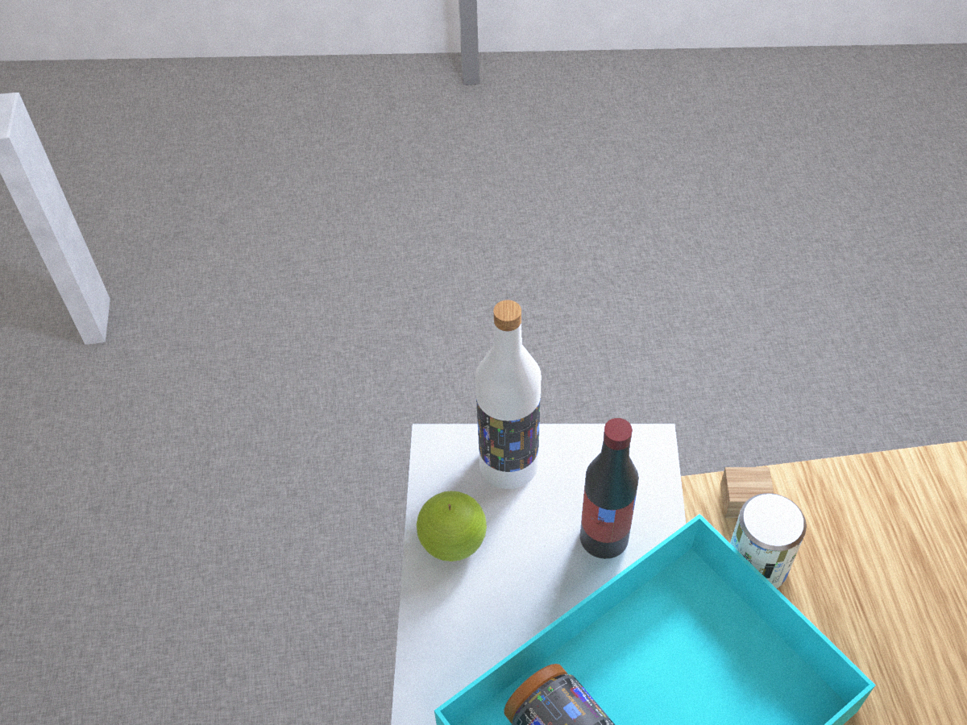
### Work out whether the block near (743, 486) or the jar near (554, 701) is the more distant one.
the block

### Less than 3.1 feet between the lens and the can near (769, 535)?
nope

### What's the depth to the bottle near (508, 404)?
approx. 4.0 feet

